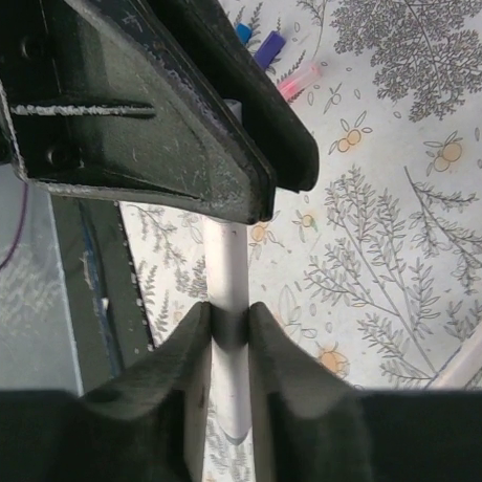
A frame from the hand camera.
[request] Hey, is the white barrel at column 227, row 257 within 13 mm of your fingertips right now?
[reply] No
